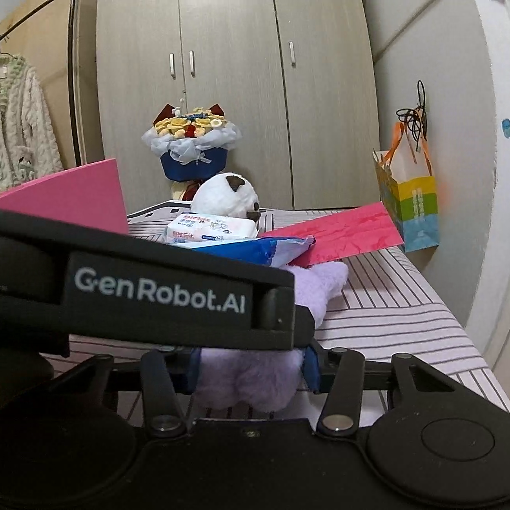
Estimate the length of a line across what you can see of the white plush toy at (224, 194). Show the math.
True size ≈ 6.6 cm
Edges: (197, 190), (258, 199)
Size in pixels = sqrt((258 - 197)^2 + (199 - 190)^2) = 62 px
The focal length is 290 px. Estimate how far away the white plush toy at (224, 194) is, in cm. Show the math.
Distance from the camera = focal length * true size / size in pixels = 290 * 6.6 / 62 = 30.9 cm
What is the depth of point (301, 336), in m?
0.11
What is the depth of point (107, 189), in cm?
33.6
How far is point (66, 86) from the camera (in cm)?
91.6
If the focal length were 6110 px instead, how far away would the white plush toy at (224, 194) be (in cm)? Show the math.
Distance from the camera = focal length * true size / size in pixels = 6110 * 6.6 / 62 = 650.4 cm
